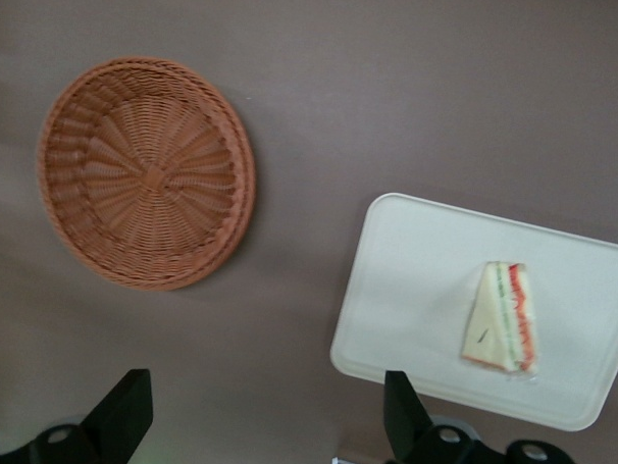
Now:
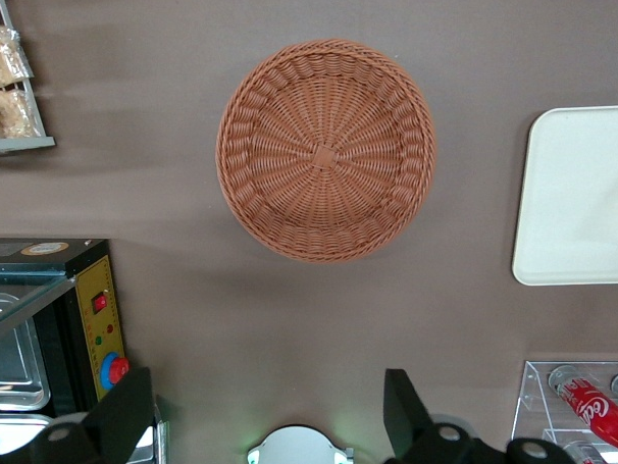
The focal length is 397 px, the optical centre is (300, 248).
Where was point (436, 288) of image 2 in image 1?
[252, 348]
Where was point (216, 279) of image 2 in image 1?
[30, 276]
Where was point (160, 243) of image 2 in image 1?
out of view
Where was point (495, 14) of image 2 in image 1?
[350, 84]
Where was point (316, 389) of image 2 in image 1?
hidden
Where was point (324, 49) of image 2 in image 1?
[160, 68]
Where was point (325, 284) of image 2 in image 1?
[139, 311]
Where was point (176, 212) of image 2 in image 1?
[5, 195]
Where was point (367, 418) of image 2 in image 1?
out of view
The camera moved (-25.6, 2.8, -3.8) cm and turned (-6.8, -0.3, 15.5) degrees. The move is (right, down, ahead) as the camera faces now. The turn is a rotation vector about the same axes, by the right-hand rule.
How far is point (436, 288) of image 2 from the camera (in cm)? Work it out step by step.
In image 1: (252, 348)
Lens distortion: small
Without the rotation = (252, 348) rotated by (6.8, 0.3, -15.5) degrees = (277, 308)
Disparity in x = 277 − 436 = -159 px
Pixels from centre = 277 − 300 = -23 px
Depth = (focal length × move right − pixels from centre × move ahead) ÷ disparity = (397 × (-25.6) − (-23) × (-3.8)) ÷ (-159) = (-10163.2 − 87.4) ÷ (-159) = -10250.6 ÷ (-159) = 64.5 cm
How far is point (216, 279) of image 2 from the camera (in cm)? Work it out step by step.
In image 1: (30, 276)
Lens distortion: small
Without the rotation = (30, 276) rotated by (6.8, 0.3, -15.5) degrees = (47, 299)
Disparity in x = 47 − 216 = -169 px
Pixels from centre = 47 − 300 = -253 px
Depth = (focal length × move right − pixels from centre × move ahead) ÷ disparity = (397 × (-25.6) − (-253) × (-3.8)) ÷ (-169) = (-10163.2 − 961.4) ÷ (-169) = -11124.6 ÷ (-169) = 65.8 cm
